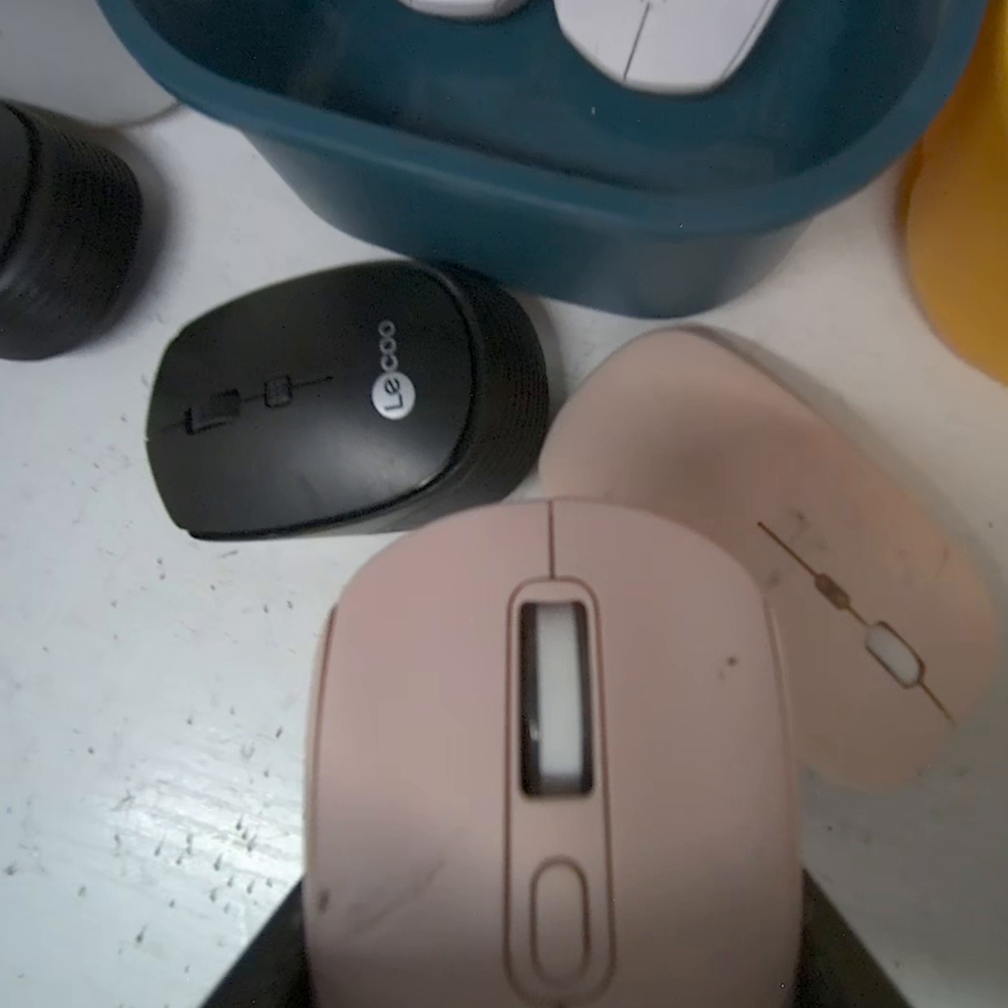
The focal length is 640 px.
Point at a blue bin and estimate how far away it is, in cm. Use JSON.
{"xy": [399, 166], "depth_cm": 10.8}
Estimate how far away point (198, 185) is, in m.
0.182
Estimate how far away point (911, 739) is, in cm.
13.7
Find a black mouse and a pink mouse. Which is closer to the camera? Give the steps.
Black mouse: pixel (347, 405), depth ≈ 14.1 cm
Pink mouse: pixel (552, 772), depth ≈ 6.9 cm
Comparison: 6.9 < 14.1
Answer: pink mouse
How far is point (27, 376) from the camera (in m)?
0.177
